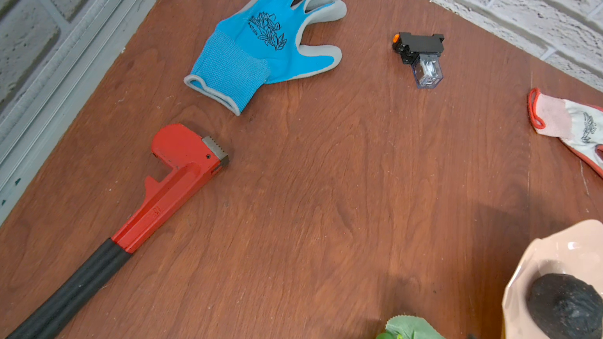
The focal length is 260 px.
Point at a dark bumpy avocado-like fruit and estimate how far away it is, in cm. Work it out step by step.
Position in the image: (565, 304)
Edge pixels: (545, 333), (592, 286)
Size in pixels = sqrt((592 - 545)^2 + (333 - 286)^2) = 66 px
Physical size ≈ 6.5 cm
Distance = focal length * physical size / size in pixels = 260 * 6.5 / 66 = 25.6 cm
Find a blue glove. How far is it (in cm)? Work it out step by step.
Position in the image: (253, 54)
Edge pixels: (185, 83), (344, 4)
Size in pixels = sqrt((344 - 185)^2 + (83 - 4)^2) = 178 px
Physical size ≈ 22.0 cm
Distance = focal length * physical size / size in pixels = 260 * 22.0 / 178 = 32.1 cm
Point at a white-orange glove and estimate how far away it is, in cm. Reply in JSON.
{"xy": [591, 128], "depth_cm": 42.1}
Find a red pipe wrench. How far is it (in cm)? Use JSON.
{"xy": [196, 159], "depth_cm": 24.7}
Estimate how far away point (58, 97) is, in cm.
28.6
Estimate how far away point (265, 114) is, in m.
0.298
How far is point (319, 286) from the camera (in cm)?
26.3
